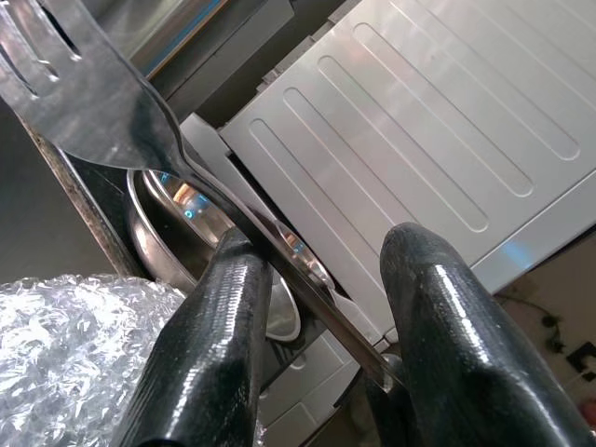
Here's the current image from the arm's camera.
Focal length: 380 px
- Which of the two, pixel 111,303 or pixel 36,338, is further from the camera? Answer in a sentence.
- Pixel 111,303 is the more distant one.
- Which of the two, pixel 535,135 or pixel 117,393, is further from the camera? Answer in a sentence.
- Pixel 535,135 is the more distant one.
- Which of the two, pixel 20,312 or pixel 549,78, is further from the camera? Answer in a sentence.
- Pixel 549,78 is the more distant one.
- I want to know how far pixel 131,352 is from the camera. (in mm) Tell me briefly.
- Depth: 138 mm.
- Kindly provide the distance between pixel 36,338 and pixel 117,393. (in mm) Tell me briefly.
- Roughly 31 mm in a straight line.
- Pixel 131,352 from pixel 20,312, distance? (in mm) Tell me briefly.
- Around 39 mm, point to point.
